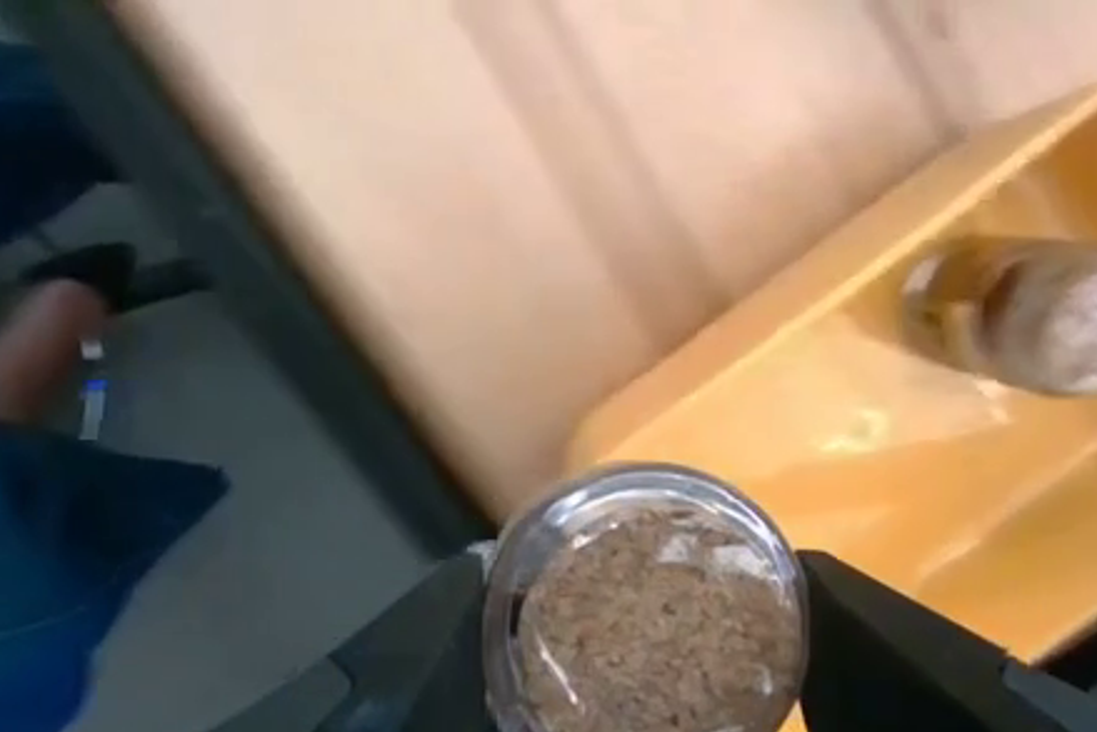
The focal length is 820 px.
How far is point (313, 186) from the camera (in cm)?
22.7
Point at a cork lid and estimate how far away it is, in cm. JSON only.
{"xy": [645, 585], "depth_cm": 9.1}
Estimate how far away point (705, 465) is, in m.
0.262
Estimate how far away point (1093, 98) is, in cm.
16.1
